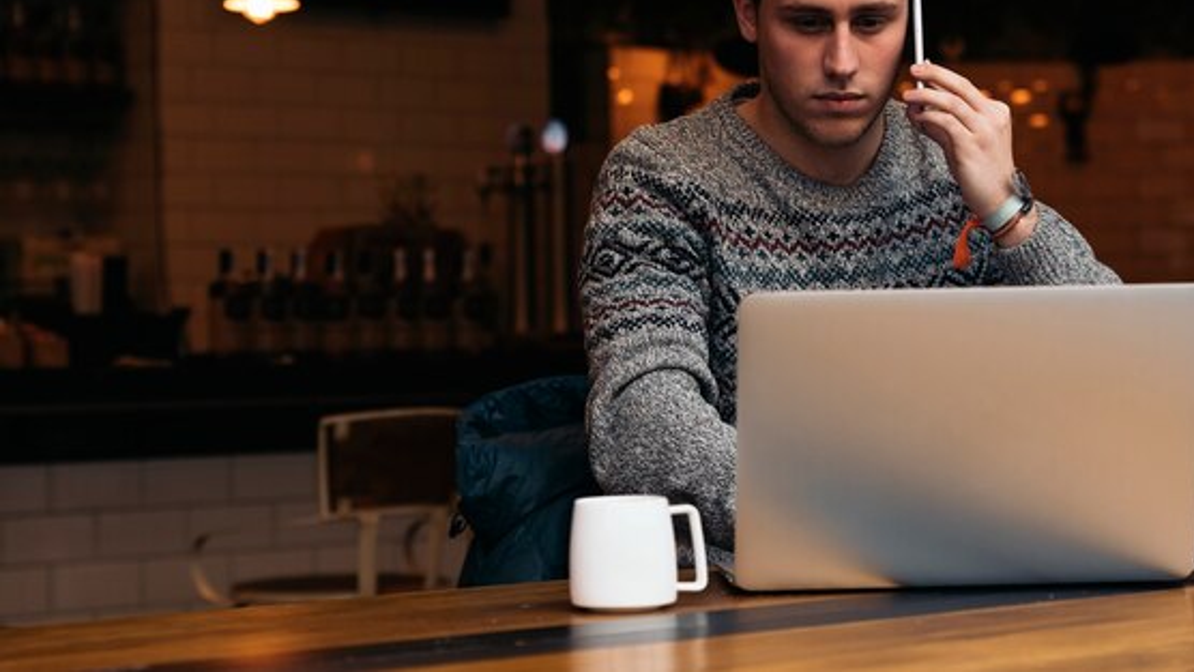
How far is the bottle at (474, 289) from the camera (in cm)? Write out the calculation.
Endpoints: (476, 243), (476, 347)
Actual span ≈ 34.1 cm
Span in the image = 347 - 243 = 104 px
Focal length ≈ 2040 px
Depth = focal length · actual span / span in the image = 2040 · 34.1 / 104 = 668.9 cm
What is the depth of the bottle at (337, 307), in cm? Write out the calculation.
Endpoints: (339, 248), (339, 353)
Actual span ≈ 31.1 cm
Span in the image = 353 - 248 = 105 px
Depth = focal length · actual span / span in the image = 2040 · 31.1 / 105 = 604.2 cm
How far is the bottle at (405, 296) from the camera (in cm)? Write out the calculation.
Endpoints: (408, 246), (401, 348)
Actual span ≈ 31.0 cm
Span in the image = √((408 - 401)² + (348 - 246)²) = 102 px
Depth = focal length · actual span / span in the image = 2040 · 31.0 / 102 = 620.0 cm
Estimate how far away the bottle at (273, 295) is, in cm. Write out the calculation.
Endpoints: (277, 249), (268, 353)
Actual span ≈ 30.2 cm
Span in the image = √((277 - 268)² + (353 - 249)²) = 104 px
Depth = focal length · actual span / span in the image = 2040 · 30.2 / 104 = 592.4 cm
